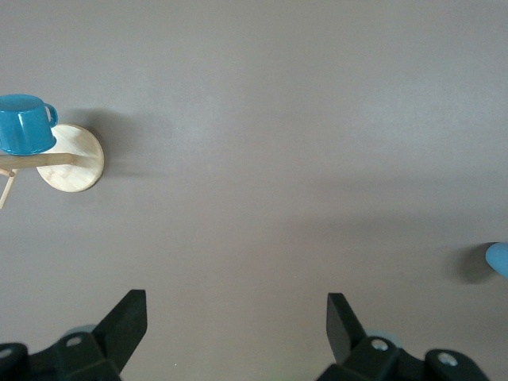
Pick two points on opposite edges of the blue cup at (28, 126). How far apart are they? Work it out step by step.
Actual size ≈ 9.0 cm
Edges: (28, 95), (28, 155)
Apparent size = 155 − 95 = 60 px
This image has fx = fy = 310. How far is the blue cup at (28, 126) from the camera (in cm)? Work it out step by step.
Distance from the camera = focal length × actual size / apparent size = 310 × 9.0 / 60 = 46.5 cm
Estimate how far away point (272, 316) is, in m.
0.646
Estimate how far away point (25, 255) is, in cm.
62.8
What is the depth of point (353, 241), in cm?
62.2
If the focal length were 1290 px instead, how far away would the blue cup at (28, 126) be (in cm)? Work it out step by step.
Distance from the camera = focal length × actual size / apparent size = 1290 × 9.0 / 60 = 193.5 cm
